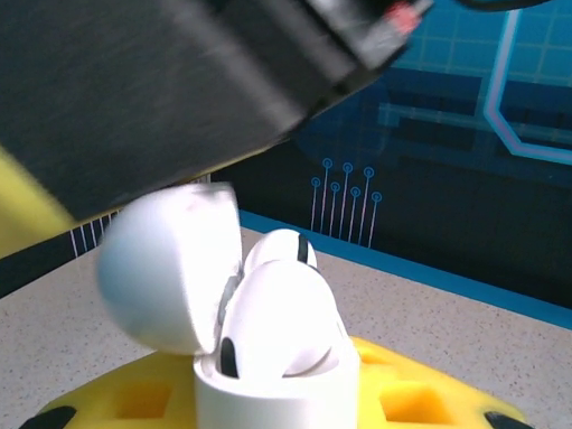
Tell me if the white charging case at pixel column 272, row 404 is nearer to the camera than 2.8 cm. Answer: Nope.
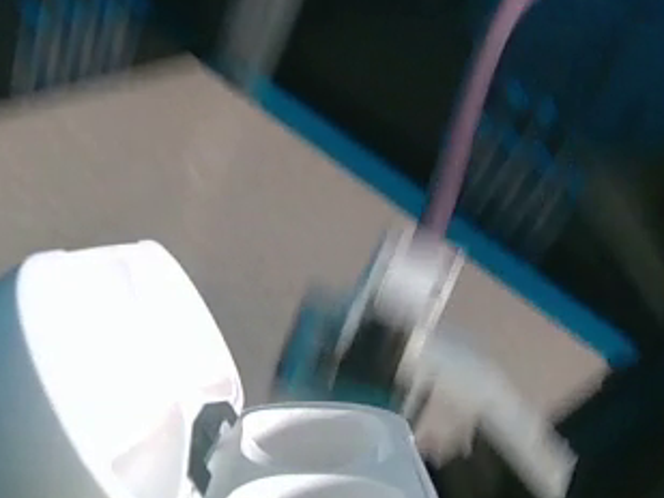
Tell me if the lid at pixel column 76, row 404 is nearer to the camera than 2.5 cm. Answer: Nope.
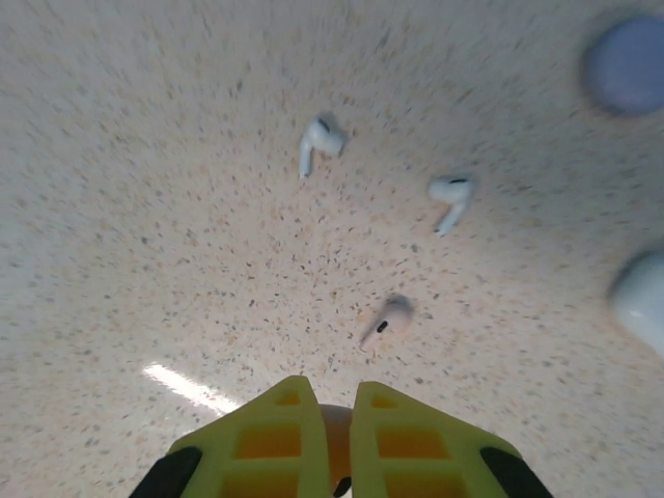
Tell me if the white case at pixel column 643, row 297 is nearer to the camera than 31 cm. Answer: Yep.
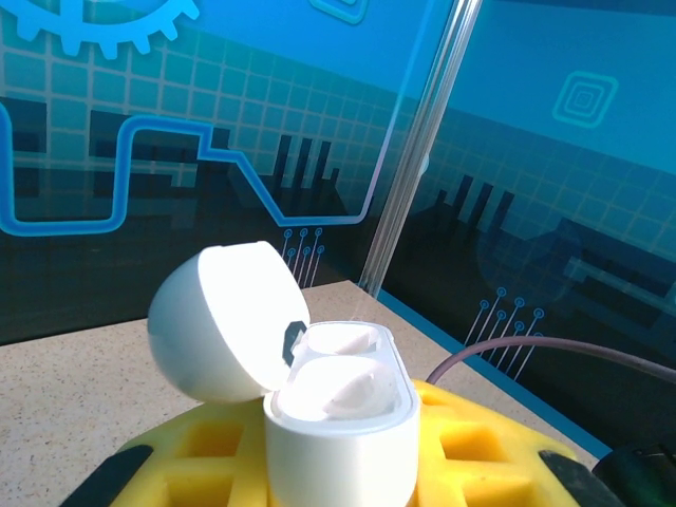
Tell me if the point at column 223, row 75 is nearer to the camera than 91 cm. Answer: Yep.
